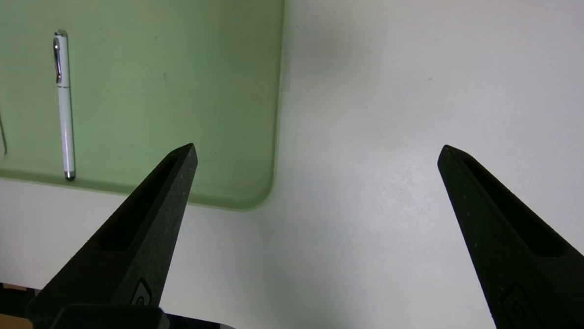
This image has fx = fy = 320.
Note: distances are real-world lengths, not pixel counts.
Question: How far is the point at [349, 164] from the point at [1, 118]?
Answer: 343 millimeters

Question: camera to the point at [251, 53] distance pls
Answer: 277 millimeters

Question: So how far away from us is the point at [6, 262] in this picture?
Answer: 347 millimeters

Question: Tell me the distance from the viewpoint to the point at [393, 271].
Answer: 297 millimeters

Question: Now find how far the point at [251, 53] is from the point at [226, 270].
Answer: 209 millimeters

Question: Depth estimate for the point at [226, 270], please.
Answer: 318 millimeters

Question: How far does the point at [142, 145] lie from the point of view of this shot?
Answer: 303 millimeters

